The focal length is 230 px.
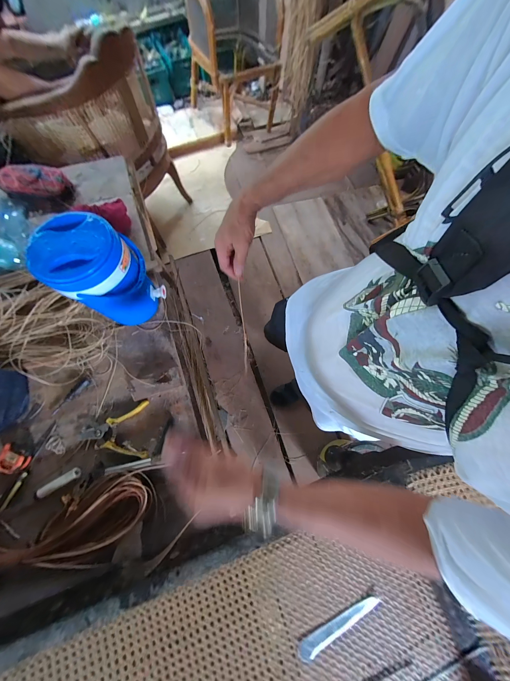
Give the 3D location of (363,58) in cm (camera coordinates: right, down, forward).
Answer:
(36.7, -95.6, 76.8)

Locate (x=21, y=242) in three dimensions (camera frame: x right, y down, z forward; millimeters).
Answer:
(-686, -287, 664)

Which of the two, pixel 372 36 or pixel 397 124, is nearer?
pixel 397 124

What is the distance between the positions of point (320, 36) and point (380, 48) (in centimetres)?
162.4

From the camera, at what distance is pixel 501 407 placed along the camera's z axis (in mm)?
150

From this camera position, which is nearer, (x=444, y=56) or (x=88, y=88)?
(x=444, y=56)

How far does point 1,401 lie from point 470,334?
34.26 inches

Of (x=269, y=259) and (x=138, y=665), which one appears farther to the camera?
(x=269, y=259)

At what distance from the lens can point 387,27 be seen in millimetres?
1496

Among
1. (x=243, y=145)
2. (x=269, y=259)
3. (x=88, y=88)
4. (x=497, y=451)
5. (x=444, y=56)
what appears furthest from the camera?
(x=243, y=145)

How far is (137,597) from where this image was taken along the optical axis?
41.1cm

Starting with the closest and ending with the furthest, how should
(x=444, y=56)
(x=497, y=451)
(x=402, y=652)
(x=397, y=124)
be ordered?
(x=497, y=451), (x=444, y=56), (x=397, y=124), (x=402, y=652)

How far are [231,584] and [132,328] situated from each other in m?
0.64

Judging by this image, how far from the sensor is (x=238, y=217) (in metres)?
0.40

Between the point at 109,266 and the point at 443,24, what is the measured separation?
0.55 meters

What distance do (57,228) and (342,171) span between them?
1.787 feet

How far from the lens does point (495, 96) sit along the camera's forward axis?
15.1 cm

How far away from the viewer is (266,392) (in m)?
1.30

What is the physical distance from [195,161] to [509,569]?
85.92 inches

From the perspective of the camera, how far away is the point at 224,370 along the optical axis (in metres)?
1.29

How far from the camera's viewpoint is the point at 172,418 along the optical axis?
0.60m

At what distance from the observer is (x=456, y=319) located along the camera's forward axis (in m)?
0.18

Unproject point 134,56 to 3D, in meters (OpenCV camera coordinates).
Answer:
(-0.468, -1.100, 0.875)
